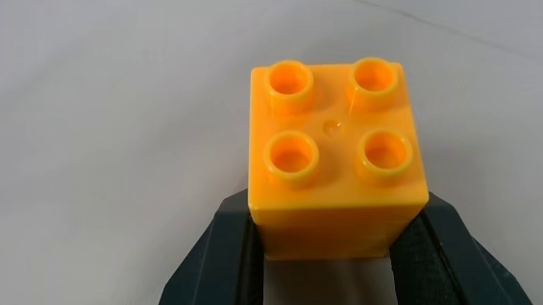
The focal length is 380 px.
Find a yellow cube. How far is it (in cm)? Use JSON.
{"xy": [336, 180], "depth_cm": 7.2}
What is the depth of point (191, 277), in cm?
6.4
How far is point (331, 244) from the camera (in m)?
0.086
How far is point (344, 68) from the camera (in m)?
0.083
